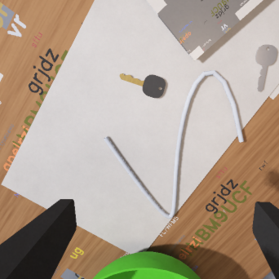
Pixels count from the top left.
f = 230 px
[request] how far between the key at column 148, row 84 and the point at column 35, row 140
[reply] 0.169 m.
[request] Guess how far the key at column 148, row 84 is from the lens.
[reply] 0.278 m.
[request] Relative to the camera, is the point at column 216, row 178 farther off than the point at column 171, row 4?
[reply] Yes.
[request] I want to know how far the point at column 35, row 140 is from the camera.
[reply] 0.322 m.
